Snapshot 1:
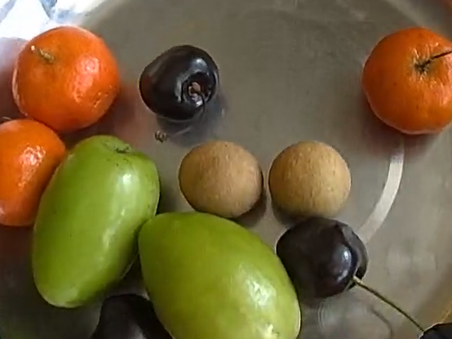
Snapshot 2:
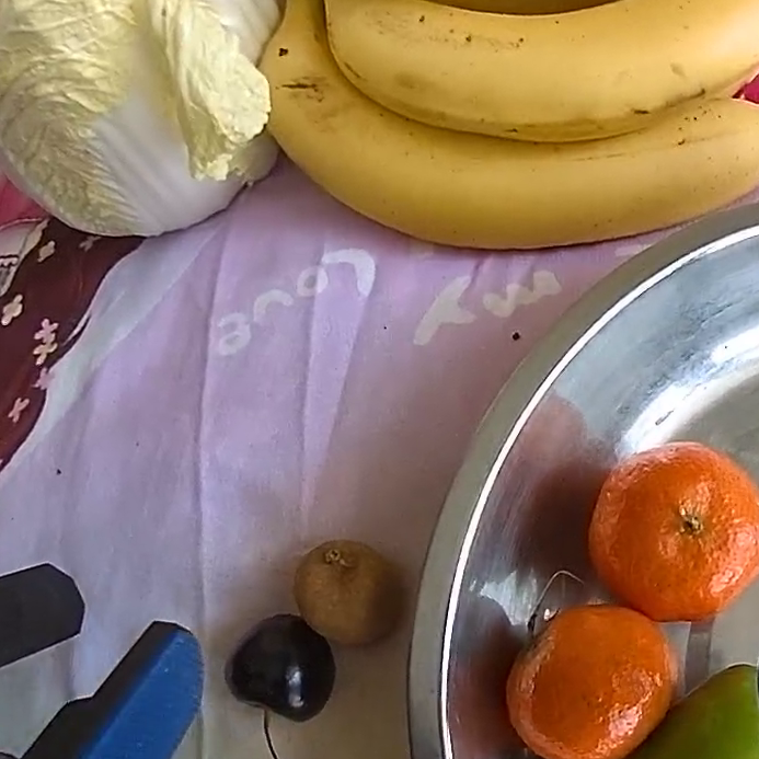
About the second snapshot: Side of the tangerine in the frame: right.
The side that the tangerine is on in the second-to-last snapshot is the right.
